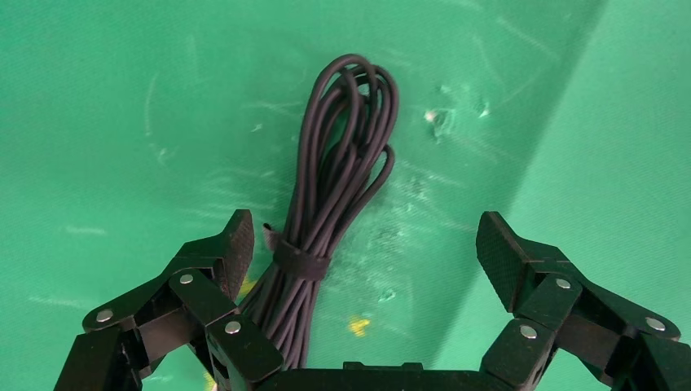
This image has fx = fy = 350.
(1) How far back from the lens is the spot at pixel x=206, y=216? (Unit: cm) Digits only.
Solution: 19.5
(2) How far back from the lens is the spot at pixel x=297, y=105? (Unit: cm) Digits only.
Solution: 18.6
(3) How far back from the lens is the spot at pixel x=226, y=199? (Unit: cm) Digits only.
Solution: 19.4
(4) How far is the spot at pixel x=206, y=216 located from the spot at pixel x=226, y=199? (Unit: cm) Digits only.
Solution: 1.5
